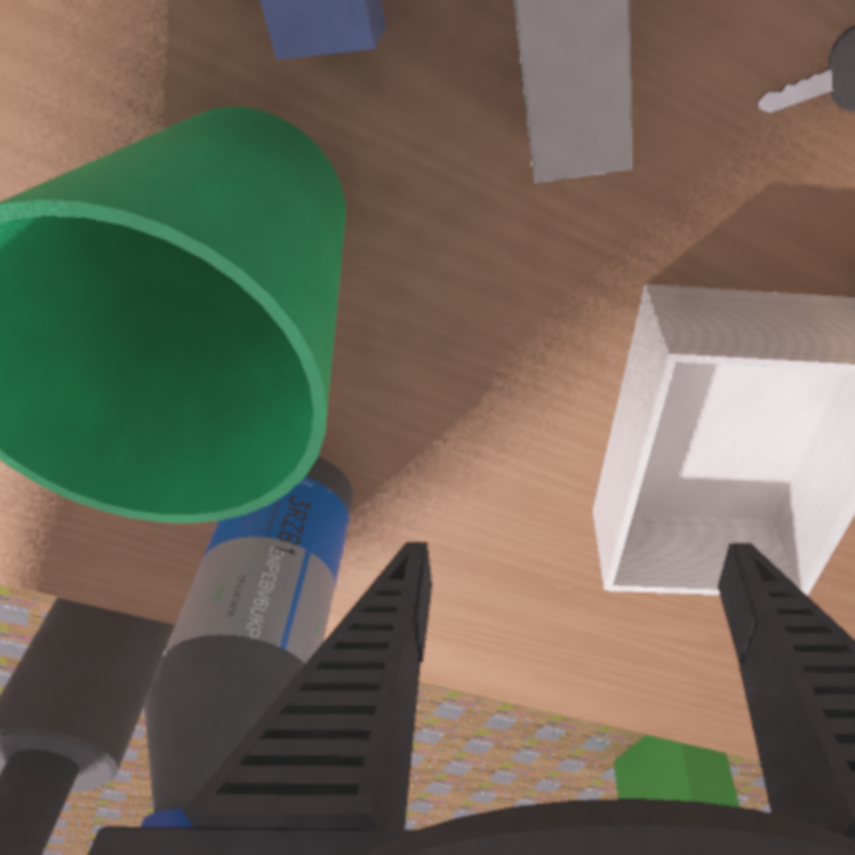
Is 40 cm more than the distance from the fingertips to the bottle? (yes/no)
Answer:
yes
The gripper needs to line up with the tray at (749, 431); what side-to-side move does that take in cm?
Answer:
9.2 cm to the right.
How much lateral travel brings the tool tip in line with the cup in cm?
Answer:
12.5 cm to the left or so.
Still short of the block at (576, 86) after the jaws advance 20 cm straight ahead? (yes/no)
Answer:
no
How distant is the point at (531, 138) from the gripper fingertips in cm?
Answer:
11.7 cm from the fingertips.
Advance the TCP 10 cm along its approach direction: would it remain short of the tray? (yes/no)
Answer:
yes
